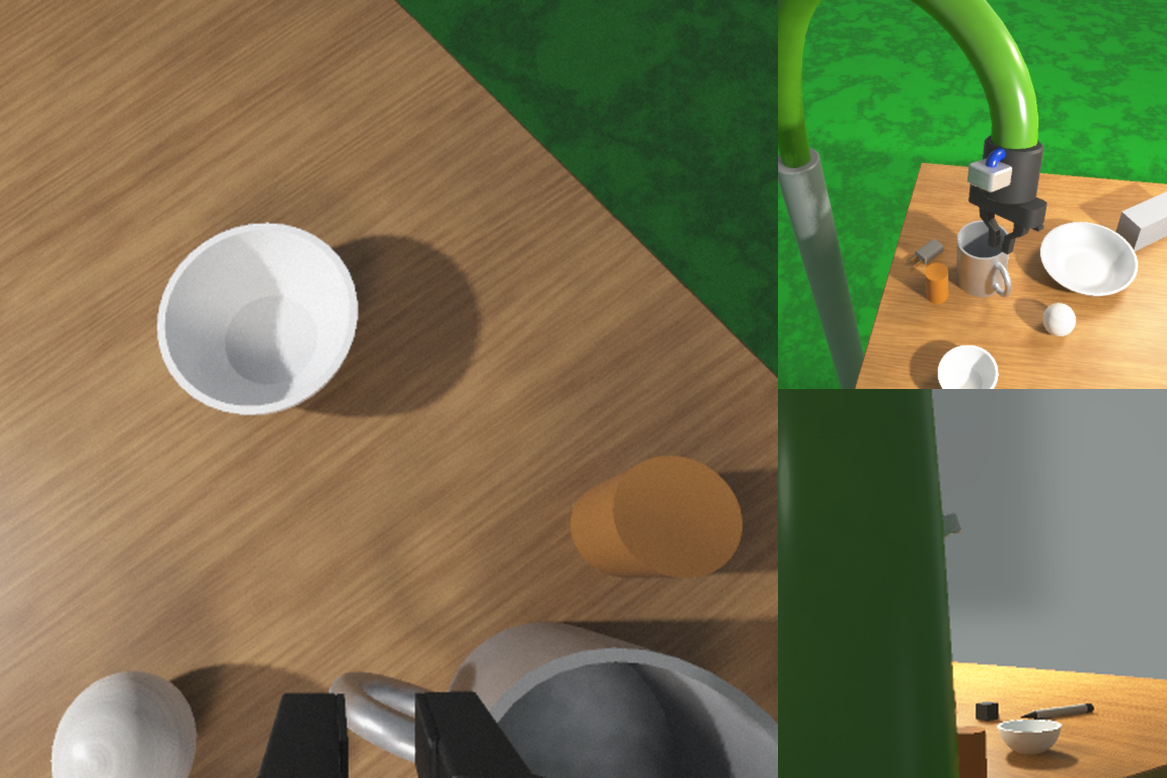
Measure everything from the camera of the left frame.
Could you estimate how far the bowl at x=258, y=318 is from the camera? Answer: I'd estimate 283 mm.
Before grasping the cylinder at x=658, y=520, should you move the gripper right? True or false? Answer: true
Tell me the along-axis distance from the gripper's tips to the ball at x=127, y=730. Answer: Around 93 mm forward.
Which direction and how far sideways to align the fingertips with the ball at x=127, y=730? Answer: From here, 72 mm left.
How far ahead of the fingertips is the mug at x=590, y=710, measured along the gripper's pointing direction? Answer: 111 mm or so.
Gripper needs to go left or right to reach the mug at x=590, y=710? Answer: For the mug at x=590, y=710, it's right.
